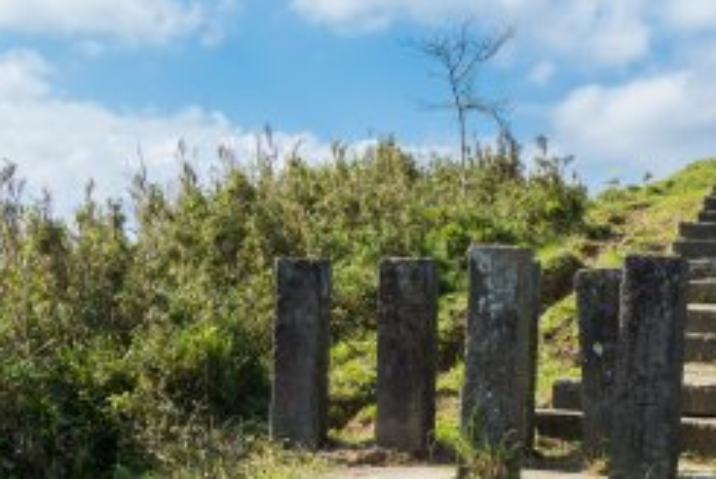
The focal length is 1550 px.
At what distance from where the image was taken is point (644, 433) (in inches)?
282

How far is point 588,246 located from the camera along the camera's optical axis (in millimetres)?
14573

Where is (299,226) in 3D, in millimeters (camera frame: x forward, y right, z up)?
(13719, -506, 110)

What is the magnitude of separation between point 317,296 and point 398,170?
27.3ft

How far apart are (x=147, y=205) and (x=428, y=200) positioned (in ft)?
10.3

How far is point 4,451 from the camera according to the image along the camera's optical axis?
8999 millimetres

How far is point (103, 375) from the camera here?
31.2ft

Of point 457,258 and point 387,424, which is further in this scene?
point 457,258

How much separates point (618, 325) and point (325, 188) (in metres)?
7.95

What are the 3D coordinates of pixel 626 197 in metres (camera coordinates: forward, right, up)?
(18.75, 3.28, 0.52)

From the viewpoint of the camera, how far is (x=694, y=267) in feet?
38.7

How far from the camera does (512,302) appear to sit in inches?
302

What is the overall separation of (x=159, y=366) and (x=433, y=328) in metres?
2.01

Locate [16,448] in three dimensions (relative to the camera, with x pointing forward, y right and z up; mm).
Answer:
(8907, -1929, -1188)

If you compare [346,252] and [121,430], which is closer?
[121,430]

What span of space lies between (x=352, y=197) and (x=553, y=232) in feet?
6.65

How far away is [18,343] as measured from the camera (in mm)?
9721

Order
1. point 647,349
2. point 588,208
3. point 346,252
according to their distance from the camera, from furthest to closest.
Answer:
1. point 588,208
2. point 346,252
3. point 647,349

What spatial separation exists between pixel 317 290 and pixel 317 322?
182mm

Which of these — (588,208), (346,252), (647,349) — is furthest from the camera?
(588,208)

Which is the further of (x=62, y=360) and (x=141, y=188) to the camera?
(x=141, y=188)

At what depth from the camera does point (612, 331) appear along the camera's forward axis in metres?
7.73

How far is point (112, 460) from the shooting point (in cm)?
920
